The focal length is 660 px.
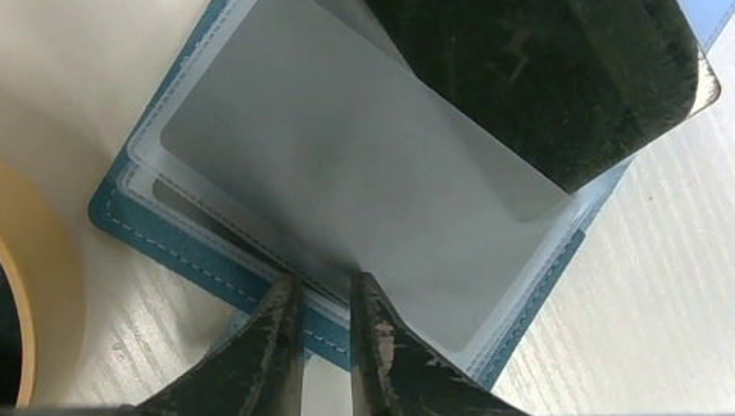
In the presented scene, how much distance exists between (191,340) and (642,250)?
0.372 ft

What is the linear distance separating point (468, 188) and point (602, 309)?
4.9 cm

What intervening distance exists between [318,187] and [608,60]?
0.226 feet

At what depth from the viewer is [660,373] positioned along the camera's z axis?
17.3 cm

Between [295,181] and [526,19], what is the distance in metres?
0.061

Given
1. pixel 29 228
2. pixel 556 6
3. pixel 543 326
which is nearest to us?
pixel 29 228

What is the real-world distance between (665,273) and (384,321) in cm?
9.4

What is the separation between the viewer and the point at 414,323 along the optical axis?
156 millimetres

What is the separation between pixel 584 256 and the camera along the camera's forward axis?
16.7 centimetres

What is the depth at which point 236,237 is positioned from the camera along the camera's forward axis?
5.82 inches

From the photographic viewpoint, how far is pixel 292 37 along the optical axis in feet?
0.474

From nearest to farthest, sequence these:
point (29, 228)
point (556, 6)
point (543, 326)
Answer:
point (29, 228), point (556, 6), point (543, 326)

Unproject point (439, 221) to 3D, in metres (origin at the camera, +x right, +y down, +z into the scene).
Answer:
(0.016, 0.003, 0.153)

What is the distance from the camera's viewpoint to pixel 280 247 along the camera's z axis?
0.149 metres

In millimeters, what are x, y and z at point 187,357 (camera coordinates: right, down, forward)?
(-43, 35, 154)

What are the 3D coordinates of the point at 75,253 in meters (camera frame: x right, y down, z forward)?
(-0.065, 0.010, 0.144)

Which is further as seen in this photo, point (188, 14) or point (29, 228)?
point (188, 14)

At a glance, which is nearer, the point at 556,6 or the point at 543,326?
the point at 556,6

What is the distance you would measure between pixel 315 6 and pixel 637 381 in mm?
123

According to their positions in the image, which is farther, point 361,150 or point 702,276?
point 702,276

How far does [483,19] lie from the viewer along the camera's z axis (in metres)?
0.142

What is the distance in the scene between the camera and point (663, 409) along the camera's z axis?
0.174m

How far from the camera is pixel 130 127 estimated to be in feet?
0.485
